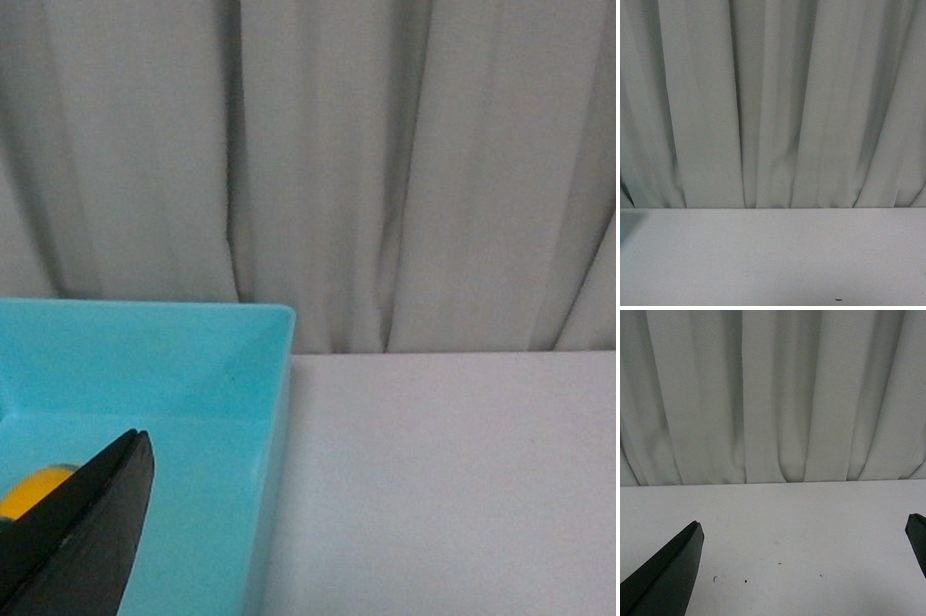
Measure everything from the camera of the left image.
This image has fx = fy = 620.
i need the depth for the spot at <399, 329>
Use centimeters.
~52.3 centimeters
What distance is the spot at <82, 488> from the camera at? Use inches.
~3.3 inches
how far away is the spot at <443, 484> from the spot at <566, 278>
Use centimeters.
~20.2 centimeters
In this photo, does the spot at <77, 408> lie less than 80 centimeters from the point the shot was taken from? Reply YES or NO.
YES
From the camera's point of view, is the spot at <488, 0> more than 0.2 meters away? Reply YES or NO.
YES
